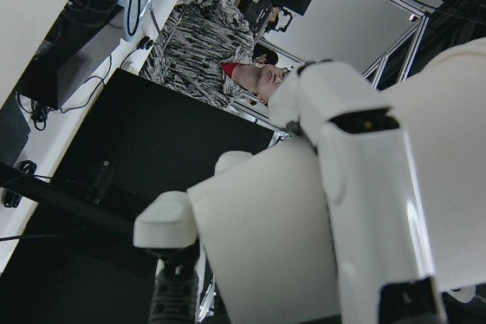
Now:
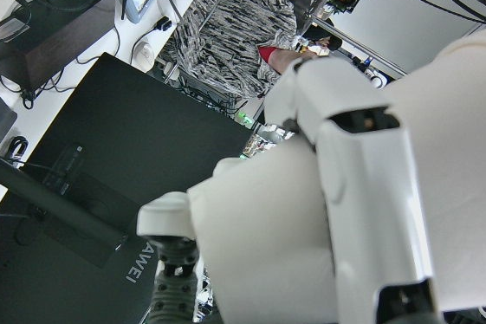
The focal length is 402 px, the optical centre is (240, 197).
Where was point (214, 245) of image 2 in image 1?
moved
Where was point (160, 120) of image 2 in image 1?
[184, 128]
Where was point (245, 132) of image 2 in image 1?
[267, 132]
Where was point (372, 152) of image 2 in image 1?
moved
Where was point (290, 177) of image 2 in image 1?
moved
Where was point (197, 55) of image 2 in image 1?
[164, 74]
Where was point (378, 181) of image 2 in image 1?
moved
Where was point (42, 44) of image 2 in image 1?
[70, 60]
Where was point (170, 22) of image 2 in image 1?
[151, 41]
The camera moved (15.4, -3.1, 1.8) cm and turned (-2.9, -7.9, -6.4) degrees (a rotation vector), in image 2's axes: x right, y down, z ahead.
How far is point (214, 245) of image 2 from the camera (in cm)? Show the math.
Match in image 1: it moved, so can't triangulate
Estimated depth ≈ 10.8 cm
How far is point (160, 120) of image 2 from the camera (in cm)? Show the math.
Match in image 1: (184, 128)
Lens distortion: small
Corrected for the turn = (184, 128) rotated by (2.9, 7.9, 6.4) degrees = (249, 105)
Shift in x = 249 - 160 = 89 px
Pixels from centre = 249 - 240 = 9 px
Depth = (focal length · move right - pixels from centre · move ahead) / shift = (402 · 15.4 - 9 · 1.8) / 89 = (6190.8 - 16.2) / 89 = 6174.6 / 89 = 69.4 cm
